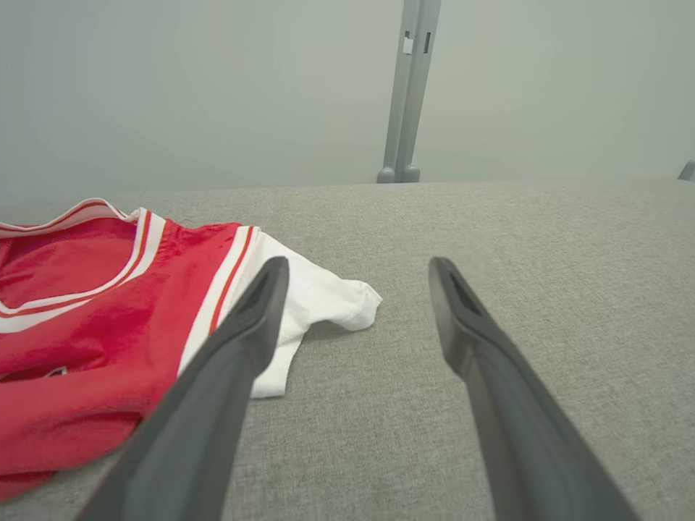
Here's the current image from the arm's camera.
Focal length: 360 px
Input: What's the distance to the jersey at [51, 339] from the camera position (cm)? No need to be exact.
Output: 17 centimeters
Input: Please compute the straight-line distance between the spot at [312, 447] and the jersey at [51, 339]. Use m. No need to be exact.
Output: 0.14 meters
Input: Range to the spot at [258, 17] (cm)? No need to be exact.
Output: 51 centimeters
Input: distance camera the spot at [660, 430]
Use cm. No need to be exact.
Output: 18 centimeters
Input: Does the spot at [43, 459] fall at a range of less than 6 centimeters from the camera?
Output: no
